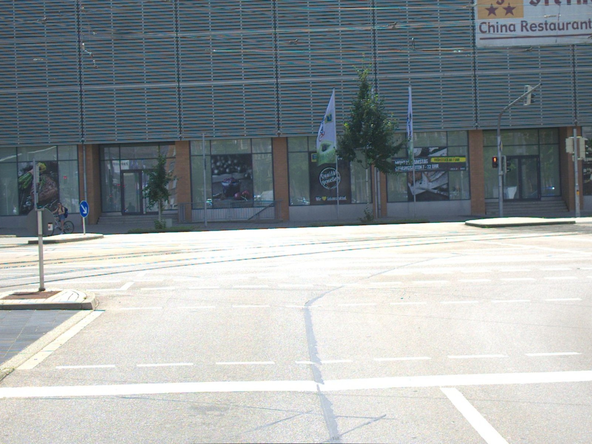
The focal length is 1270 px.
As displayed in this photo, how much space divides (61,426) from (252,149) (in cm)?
6150

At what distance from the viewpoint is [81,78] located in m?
69.2

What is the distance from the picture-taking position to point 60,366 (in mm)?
11242

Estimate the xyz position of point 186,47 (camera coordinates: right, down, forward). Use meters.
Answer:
(-5.98, -9.43, 69.01)

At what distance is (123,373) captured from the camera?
35.3ft

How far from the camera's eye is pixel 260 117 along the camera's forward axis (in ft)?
226

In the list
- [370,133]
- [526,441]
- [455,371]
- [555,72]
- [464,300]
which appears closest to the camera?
[526,441]

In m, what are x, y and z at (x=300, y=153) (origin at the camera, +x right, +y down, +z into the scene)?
(0.25, -3.74, 69.60)

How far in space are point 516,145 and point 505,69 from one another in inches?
194

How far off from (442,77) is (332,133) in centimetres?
695

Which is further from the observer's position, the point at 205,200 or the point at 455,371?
the point at 205,200

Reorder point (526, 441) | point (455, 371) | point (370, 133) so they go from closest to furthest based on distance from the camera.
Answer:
1. point (526, 441)
2. point (455, 371)
3. point (370, 133)

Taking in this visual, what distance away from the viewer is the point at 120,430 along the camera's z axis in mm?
8219

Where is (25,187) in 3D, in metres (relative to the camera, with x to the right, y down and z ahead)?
(-14.99, -1.89, 70.07)

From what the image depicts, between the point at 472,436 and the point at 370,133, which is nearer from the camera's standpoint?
the point at 472,436

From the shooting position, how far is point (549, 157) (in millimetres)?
71353

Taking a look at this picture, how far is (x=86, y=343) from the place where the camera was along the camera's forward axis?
42.0 ft

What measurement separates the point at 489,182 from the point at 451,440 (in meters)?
62.3

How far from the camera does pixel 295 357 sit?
11.8 m

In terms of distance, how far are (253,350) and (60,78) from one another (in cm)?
5914

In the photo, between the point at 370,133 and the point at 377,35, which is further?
the point at 377,35

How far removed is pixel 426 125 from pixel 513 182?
21.3 feet

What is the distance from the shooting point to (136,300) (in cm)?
1742
